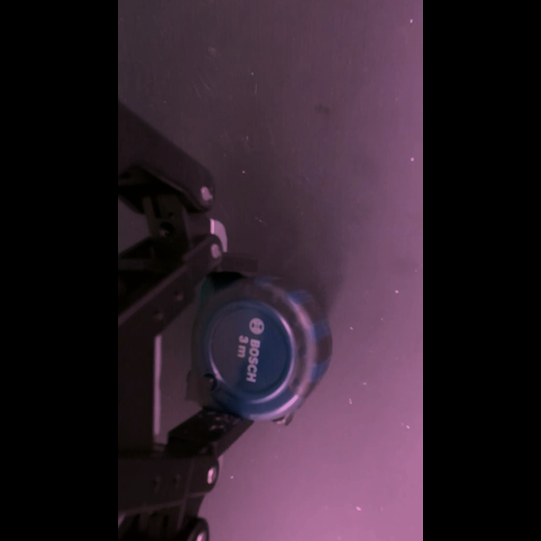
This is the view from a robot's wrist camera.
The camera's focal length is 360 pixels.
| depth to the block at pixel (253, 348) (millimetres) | 152 |
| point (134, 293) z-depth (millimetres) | 84 |
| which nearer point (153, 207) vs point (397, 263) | point (153, 207) |
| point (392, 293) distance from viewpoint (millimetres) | 178 |
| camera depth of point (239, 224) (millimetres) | 203 |
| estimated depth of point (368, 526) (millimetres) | 179 |
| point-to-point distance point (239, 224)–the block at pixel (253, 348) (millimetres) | 79 |
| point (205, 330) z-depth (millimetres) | 158 |
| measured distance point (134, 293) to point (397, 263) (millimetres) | 134 |
